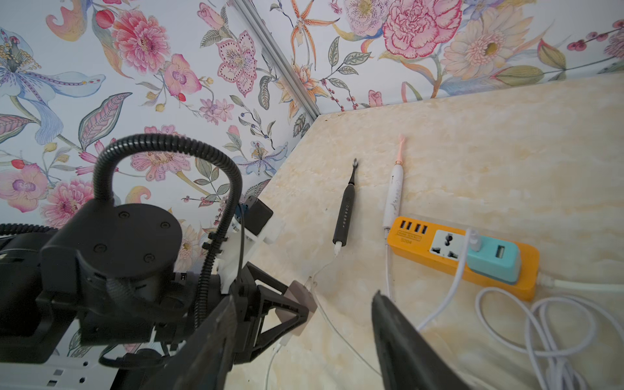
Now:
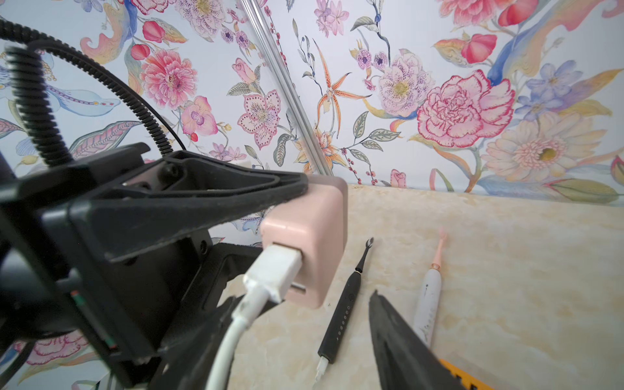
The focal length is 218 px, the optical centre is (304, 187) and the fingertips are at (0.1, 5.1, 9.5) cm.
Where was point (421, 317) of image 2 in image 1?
[390, 197]
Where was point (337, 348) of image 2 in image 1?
[346, 233]
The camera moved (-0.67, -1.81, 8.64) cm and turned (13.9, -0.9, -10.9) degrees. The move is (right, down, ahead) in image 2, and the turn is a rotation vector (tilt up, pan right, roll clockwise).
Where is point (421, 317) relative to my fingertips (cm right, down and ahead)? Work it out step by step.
Match in image 1: (390, 197)
Lens distortion: small, but non-square pixels can throw off triangulation
Depth ~ 28.3 cm
Right of the camera ~ 15.1 cm
Down from the camera ~ 15.7 cm
From the fingertips = (right, down, depth) - fingertips = (15.1, 15.7, 28.3) - (0.1, 5.1, 9.5) = (15.0, 10.6, 18.8) cm
Would closing now pinch that exact spot? no
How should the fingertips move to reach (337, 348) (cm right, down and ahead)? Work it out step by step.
Match in image 1: (346, 233)
Lens distortion: small, but non-square pixels can throw off triangulation
Depth ~ 29.9 cm
Right of the camera ~ 4.4 cm
Down from the camera ~ 20.6 cm
From the fingertips = (right, down, depth) - fingertips = (4.4, 20.6, 29.9) - (0.1, 5.1, 9.5) = (4.3, 15.5, 20.4) cm
Would closing now pinch that exact spot? no
